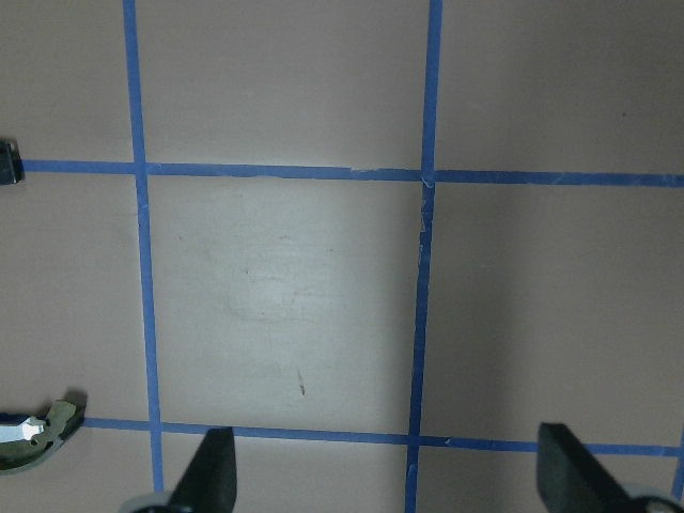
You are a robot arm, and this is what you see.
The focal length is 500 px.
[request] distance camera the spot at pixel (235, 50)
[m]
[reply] Maybe 0.393 m.
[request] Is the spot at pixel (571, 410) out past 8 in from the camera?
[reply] Yes.
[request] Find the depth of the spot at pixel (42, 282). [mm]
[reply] The depth is 443 mm.
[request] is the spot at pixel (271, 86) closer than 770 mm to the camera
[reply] Yes.
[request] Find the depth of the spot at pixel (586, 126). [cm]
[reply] About 39.0 cm from the camera.
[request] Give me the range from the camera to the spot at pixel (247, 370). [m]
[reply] About 0.450 m from the camera.
